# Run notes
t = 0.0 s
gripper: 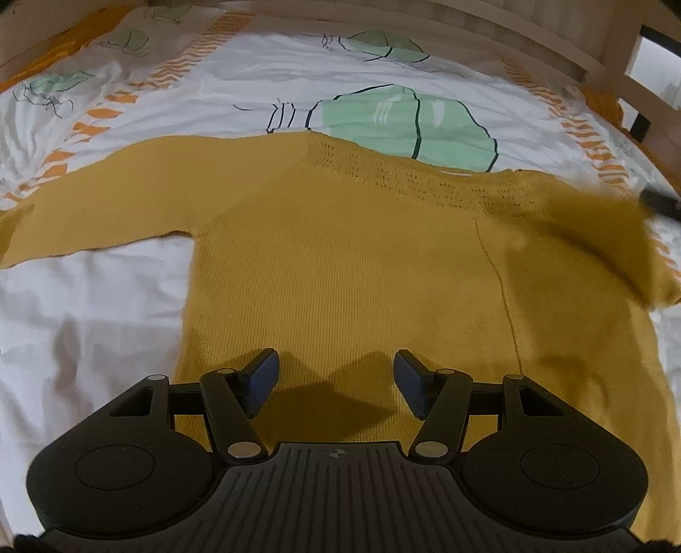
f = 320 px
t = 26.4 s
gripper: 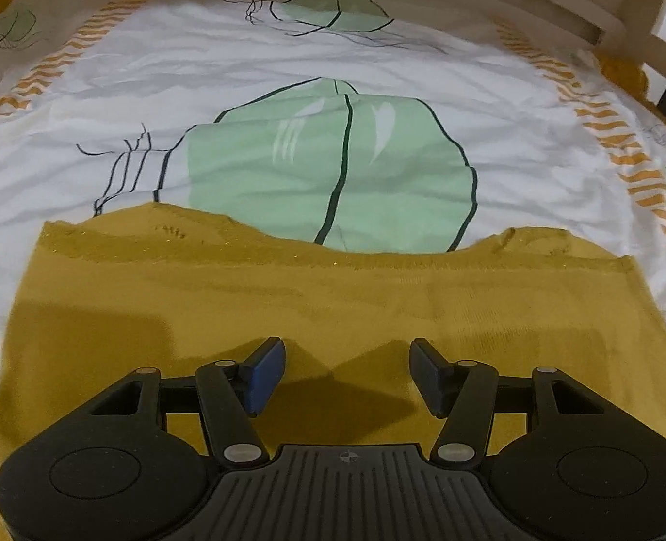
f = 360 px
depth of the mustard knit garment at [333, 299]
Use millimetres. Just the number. 180
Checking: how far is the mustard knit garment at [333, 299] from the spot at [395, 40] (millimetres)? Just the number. 469
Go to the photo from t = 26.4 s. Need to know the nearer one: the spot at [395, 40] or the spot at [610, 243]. spot at [610, 243]
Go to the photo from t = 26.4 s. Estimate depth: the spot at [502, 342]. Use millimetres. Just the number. 169
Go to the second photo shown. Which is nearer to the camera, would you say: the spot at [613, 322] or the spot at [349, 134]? spot at [613, 322]
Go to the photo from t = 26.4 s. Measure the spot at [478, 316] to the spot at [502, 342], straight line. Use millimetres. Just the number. 20
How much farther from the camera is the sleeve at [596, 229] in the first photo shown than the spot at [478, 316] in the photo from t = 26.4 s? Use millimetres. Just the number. 60
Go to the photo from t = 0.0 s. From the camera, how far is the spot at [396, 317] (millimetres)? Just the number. 174
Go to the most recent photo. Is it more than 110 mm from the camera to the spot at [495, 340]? Yep.
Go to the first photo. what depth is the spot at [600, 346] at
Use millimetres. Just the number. 169
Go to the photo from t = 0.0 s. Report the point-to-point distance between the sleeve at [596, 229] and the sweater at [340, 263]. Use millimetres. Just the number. 270
